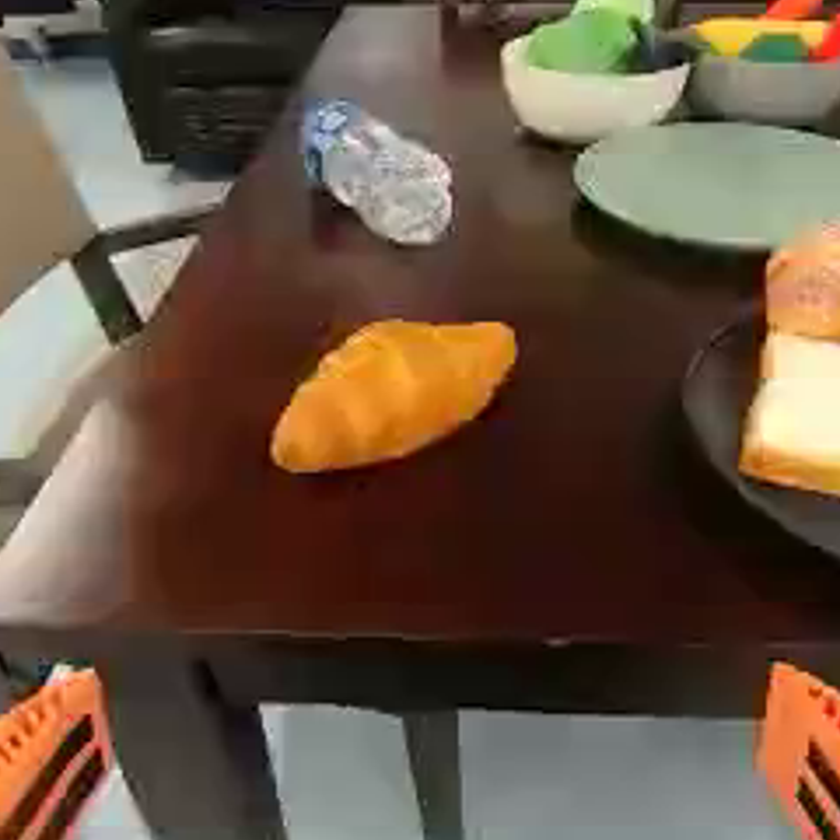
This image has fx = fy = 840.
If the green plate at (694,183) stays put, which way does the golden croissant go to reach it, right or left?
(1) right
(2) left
1
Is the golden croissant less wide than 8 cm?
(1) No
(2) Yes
2
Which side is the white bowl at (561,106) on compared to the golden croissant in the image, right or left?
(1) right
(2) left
1
